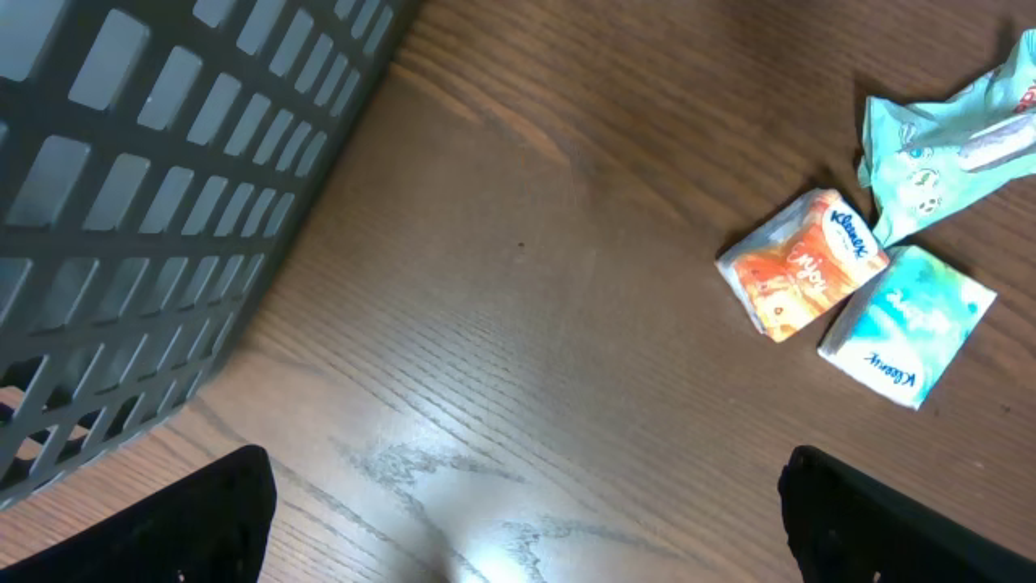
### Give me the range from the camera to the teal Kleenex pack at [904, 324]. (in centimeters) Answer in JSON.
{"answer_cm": 27.2}

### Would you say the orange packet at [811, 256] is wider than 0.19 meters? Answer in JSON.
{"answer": false}

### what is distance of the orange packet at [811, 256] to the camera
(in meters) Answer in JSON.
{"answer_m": 0.271}

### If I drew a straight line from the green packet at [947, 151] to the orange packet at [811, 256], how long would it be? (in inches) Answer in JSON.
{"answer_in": 3.3}

